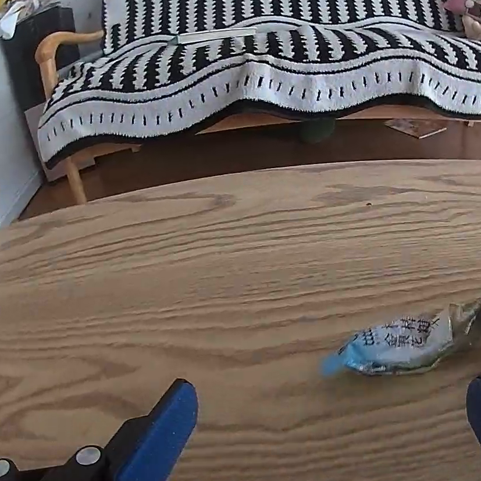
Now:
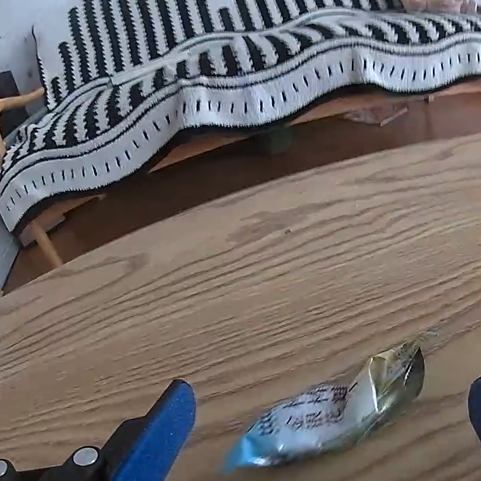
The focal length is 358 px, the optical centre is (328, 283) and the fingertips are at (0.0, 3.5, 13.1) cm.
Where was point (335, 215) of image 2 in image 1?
[409, 200]
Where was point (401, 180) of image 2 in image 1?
[461, 185]
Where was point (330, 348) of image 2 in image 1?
[404, 298]
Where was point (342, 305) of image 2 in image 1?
[415, 268]
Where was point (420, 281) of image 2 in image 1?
[475, 263]
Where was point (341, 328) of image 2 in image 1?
[415, 285]
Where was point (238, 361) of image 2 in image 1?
[325, 295]
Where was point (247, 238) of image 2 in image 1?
[331, 202]
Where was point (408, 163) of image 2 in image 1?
[466, 173]
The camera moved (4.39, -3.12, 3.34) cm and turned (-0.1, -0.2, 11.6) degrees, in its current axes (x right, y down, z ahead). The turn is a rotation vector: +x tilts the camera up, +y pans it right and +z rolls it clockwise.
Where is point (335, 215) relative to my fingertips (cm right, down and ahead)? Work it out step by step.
Same point in image 1: (409, 200)
Lens distortion: small
With the camera's turn undone = (409, 200) rotated by (0.1, 0.2, -11.6) degrees = (392, 185)
Parallax in x = 392 - 335 = 57 px
Pixels from centre = 392 - 328 = 64 px
Depth = (focal length * move right - pixels from centre * move ahead) / parallax = (358 * 4.39 - 64 * 3.34) / 57 = (1571.62 - 213.76) / 57 = 1357.86 / 57 = 23.8 cm
Right of the camera = (x - centre x) * depth / focal length = (335 - 328) * 23.8 / 358 = 0.5 cm
Down from the camera = (y - centre y) * depth / focal length = (215 - 283) * 23.8 / 358 = -4.5 cm
Offset = (right, down, depth) - fingertips = (0.5, -4.5, 23.8) - (0.0, 3.5, 13.1) = (0.5, -8.0, 10.7) cm
Would closing now pinch that exact spot? no
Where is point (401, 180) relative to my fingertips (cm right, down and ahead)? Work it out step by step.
Same point in image 1: (461, 185)
Lens distortion: too large to triangulate
Depth by eye: about 25.6 cm
Right of the camera: about 5.4 cm
Down from the camera: about -7.7 cm
Offset = (right, down, depth) - fingertips = (5.4, -7.7, 25.6) - (0.0, 3.5, 13.1) = (5.4, -11.2, 12.5) cm
Would closing now pinch that exact spot? no
